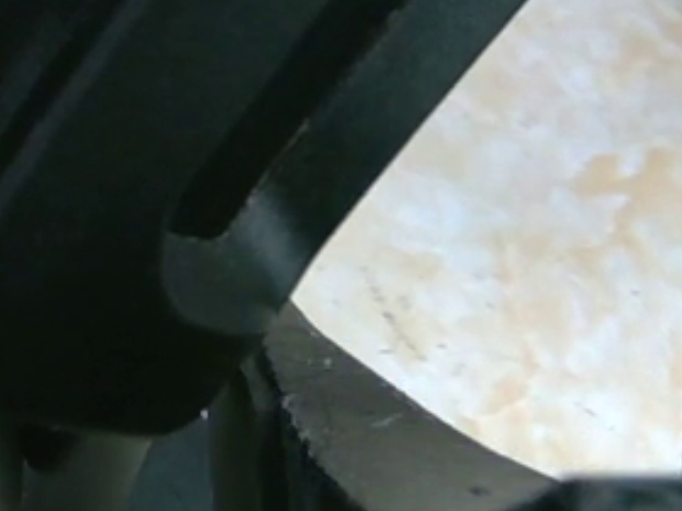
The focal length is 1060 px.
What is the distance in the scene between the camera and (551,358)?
0.340 meters

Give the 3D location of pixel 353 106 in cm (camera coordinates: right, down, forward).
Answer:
(0.1, -1.1, 8.2)

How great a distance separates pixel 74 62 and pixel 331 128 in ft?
0.070

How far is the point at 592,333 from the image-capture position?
0.353 metres

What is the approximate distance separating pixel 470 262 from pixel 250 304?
26.2 cm

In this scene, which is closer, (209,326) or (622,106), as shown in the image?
(209,326)

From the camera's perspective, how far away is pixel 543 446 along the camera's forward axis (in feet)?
1.062

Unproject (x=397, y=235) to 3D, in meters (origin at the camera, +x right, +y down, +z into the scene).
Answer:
(0.016, -0.007, 0.339)

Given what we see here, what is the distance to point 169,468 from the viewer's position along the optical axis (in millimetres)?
228

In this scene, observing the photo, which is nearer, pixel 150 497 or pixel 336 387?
pixel 336 387

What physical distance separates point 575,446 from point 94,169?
27.5 cm

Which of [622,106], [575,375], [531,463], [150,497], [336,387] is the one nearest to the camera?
[336,387]

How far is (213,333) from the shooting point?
0.087 meters

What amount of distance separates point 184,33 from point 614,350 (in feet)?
0.989

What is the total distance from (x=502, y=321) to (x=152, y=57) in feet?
0.917

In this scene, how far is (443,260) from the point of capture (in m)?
0.342

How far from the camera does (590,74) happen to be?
1.371 ft

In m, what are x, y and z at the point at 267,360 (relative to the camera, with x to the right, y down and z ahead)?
(-0.007, 0.010, 0.104)

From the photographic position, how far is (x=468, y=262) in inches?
13.63

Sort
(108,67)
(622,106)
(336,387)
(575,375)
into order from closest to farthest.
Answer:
(108,67), (336,387), (575,375), (622,106)

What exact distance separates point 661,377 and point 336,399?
0.906ft

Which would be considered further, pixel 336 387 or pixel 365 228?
pixel 365 228

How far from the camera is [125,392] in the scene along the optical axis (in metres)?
0.086
